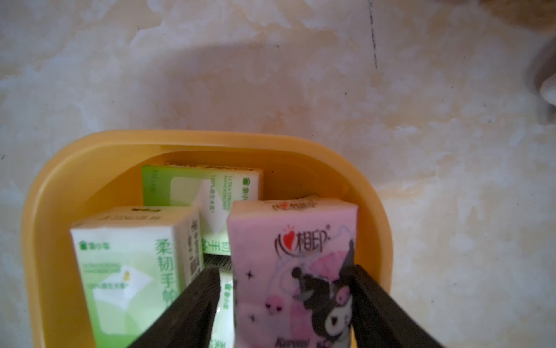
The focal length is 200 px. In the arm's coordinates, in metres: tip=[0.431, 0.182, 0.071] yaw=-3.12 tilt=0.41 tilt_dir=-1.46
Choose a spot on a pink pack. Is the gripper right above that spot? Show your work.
Pink pack: at (289, 240)
Where the gripper would land: (280, 283)
Offset right in the image ~ 0.005 m
Offset up in the image ~ 0.027 m
Image right, in the arm's axes = (cos(yaw), sin(yaw)) = (cos(-3.12), sin(-3.12)) = (-1.000, -0.022)
Image up, in the arm's axes = (-sin(yaw), cos(yaw)) = (0.022, -1.000)
Move = offset right * image right + offset up * image up = 0.005 * (-1.000, -0.022) + 0.027 * (0.022, -1.000) = (-0.004, -0.027) m
Target = tip + move = (0.431, 0.182) + (-0.004, -0.027) = (0.427, 0.155) m
Length of the move = sqrt((-0.004)**2 + (-0.027)**2) = 0.027 m
Lined up (within 0.02 m)? 0.027 >= 0.02, so no
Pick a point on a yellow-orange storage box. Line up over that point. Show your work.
Yellow-orange storage box: at (54, 187)
Where the gripper would land: (280, 283)
Offset right in the image ~ -0.106 m
Offset up in the image ~ 0.044 m
Image right, in the arm's axes = (cos(yaw), sin(yaw)) = (cos(-3.12), sin(-3.12)) = (-1.000, -0.022)
Image up, in the arm's axes = (-sin(yaw), cos(yaw)) = (0.022, -1.000)
Move = offset right * image right + offset up * image up = -0.106 * (-1.000, -0.022) + 0.044 * (0.022, -1.000) = (0.107, -0.042) m
Target = tip + move = (0.431, 0.182) + (0.107, -0.042) = (0.538, 0.140) m
Length of the move = sqrt(0.107**2 + (-0.042)**2) = 0.115 m
Lined up before the move (within 0.02 m)? 0.115 >= 0.02, so no
